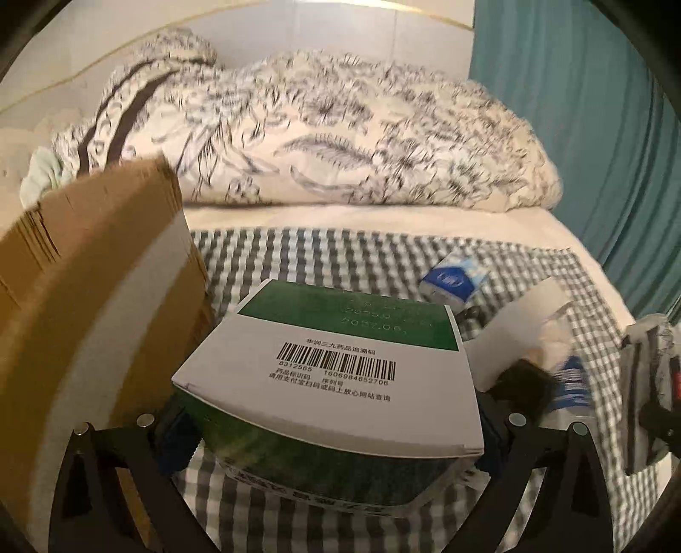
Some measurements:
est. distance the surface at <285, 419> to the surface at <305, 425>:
0.5 centimeters
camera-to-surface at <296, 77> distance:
34.4 centimeters
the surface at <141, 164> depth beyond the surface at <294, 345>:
4.2 centimeters
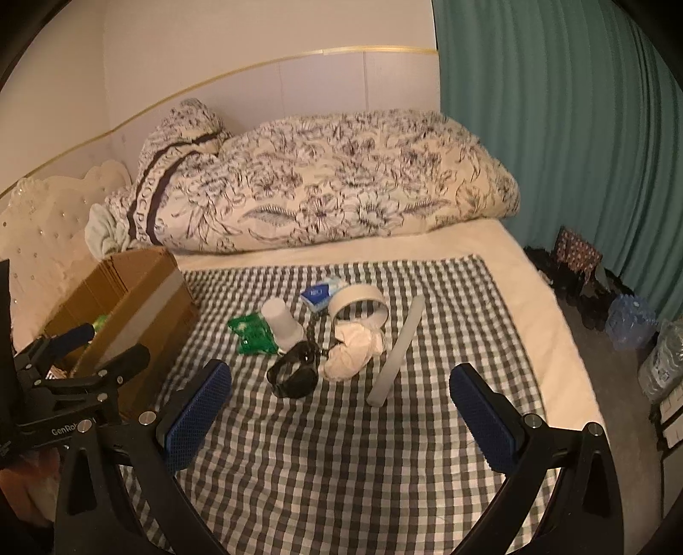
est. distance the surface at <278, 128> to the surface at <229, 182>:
27.7 centimeters
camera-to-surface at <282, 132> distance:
68.1 centimeters
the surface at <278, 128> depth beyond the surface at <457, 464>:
47.7 centimeters
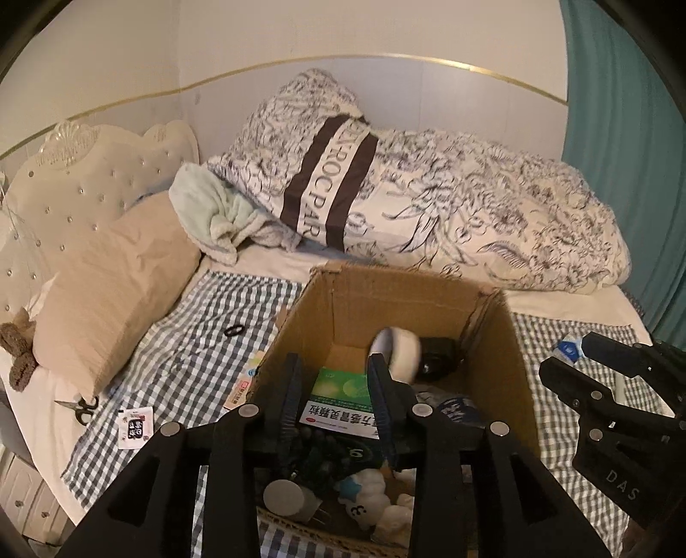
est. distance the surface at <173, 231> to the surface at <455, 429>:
62.5 centimeters
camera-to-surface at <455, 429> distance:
7.1 centimeters
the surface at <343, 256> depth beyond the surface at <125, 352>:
26.3 centimeters
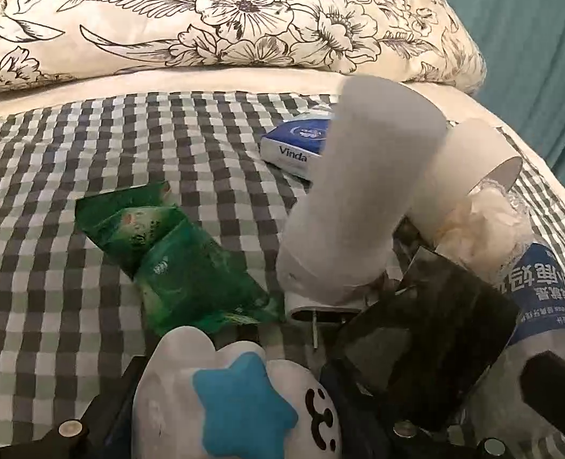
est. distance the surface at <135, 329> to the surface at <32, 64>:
30.0 centimeters
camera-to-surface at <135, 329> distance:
11.5 centimeters
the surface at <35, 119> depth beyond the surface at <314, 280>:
8.9 centimeters
